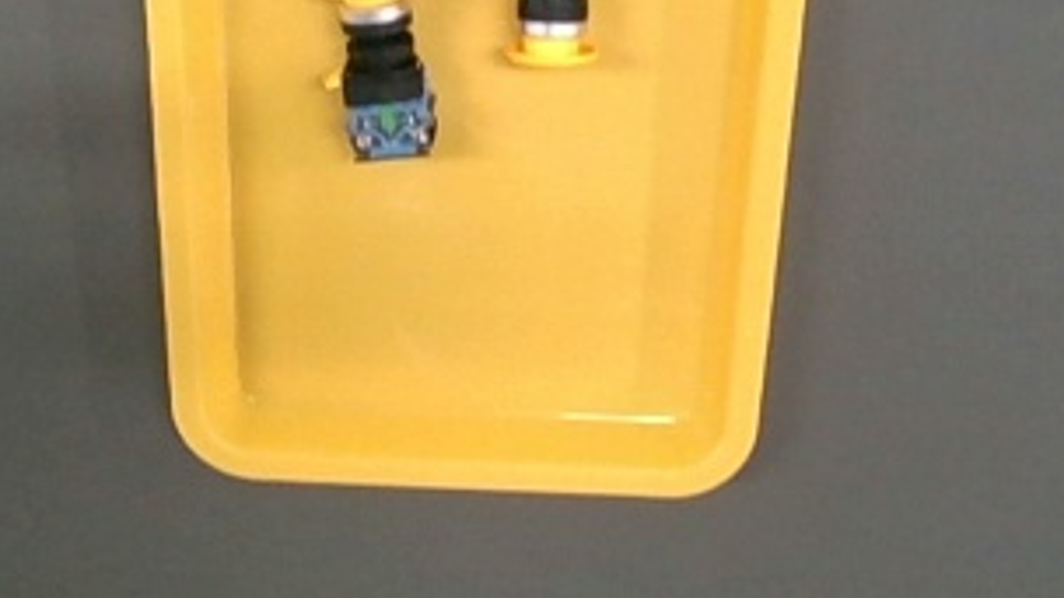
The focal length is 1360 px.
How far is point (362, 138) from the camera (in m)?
0.564
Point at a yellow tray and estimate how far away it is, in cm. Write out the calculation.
Position in the image: (530, 305)
Edges: (150, 93), (790, 118)
Apparent size = √((790 − 150)² + (118 − 93)²) = 640 px
Physical size ≈ 26.4 cm
Depth = focal length × physical size / apparent size = 1360 × 26.4 / 640 = 56.1 cm
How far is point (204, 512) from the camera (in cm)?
66.5
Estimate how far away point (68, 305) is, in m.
0.629
